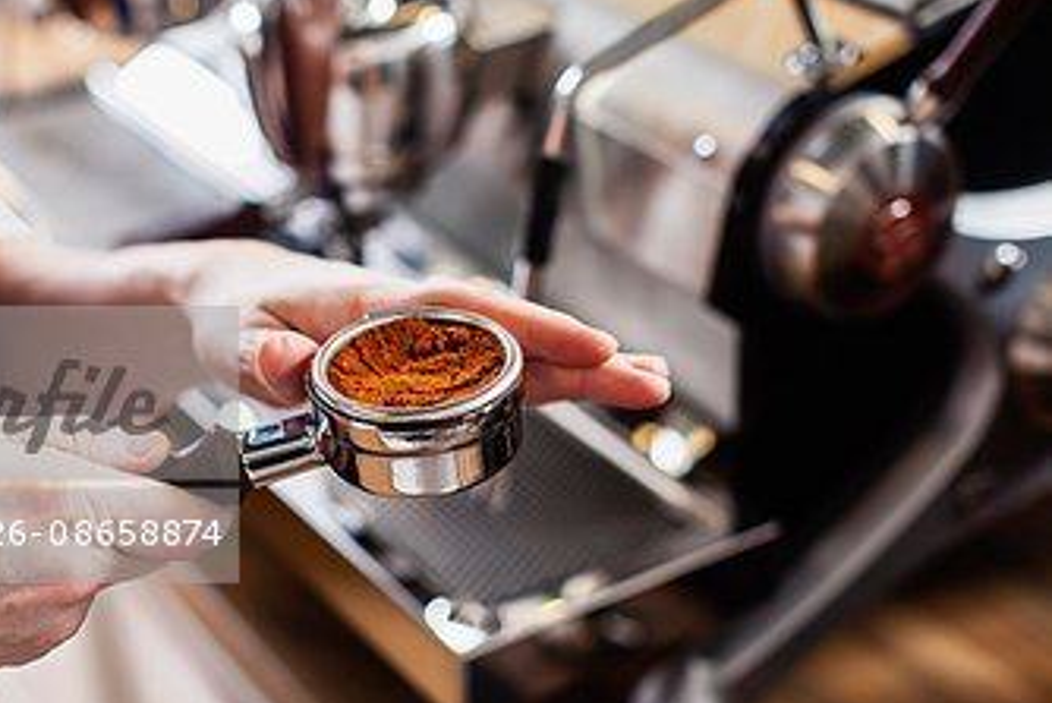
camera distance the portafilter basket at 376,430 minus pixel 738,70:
-32 cm.
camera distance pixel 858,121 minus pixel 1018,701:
-34 cm.
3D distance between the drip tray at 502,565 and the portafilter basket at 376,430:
33 cm.
